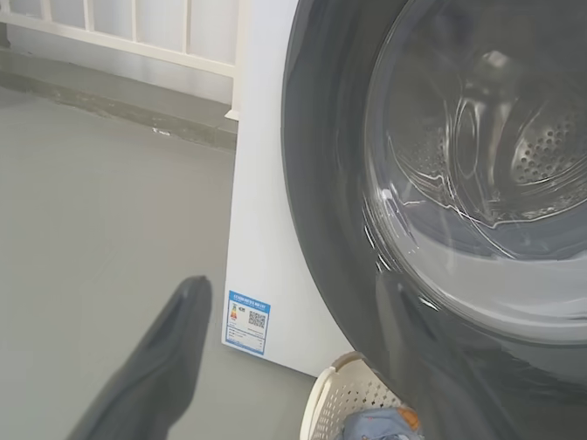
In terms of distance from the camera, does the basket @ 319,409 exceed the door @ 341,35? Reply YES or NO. YES
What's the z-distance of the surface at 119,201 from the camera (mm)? 1008
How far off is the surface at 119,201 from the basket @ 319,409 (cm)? 72.3
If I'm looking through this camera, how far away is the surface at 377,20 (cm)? 39.0
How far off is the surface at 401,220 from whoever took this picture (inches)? 19.7
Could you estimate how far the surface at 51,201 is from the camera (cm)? 97.2
